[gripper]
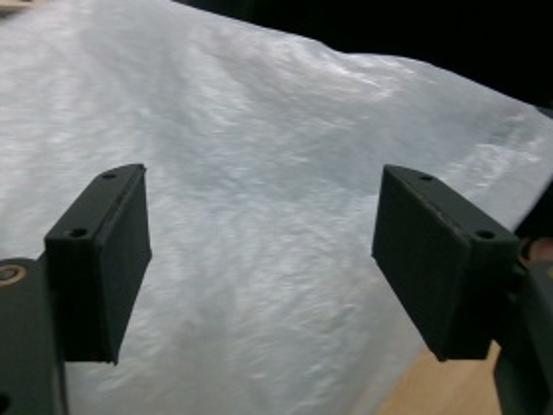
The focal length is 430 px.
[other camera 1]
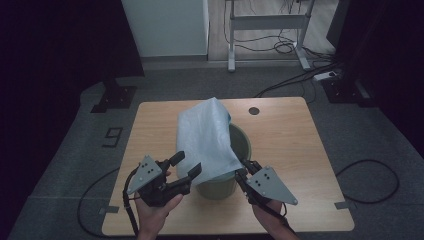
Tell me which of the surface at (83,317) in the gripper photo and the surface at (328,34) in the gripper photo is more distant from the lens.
the surface at (328,34) in the gripper photo
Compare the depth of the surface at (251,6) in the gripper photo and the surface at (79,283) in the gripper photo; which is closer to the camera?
Pretty sure it's the surface at (79,283) in the gripper photo.
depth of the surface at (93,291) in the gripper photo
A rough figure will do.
Estimated at 3 in.
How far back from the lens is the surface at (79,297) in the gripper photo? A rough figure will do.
3 in or so.
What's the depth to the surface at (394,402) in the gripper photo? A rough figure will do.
The camera is 17 in from the surface at (394,402) in the gripper photo.
